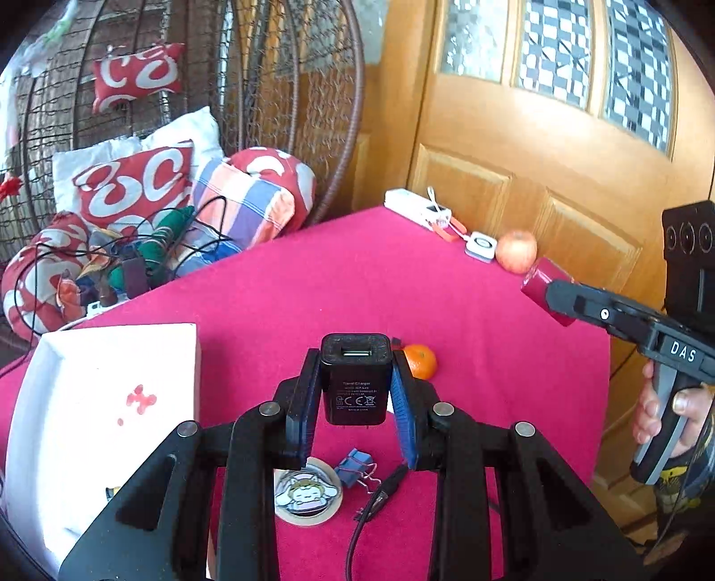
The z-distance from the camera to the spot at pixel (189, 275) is 36.7 centimeters.
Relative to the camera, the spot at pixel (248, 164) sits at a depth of 49.0 centimeters.
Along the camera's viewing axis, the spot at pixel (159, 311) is 30.3 centimeters out.
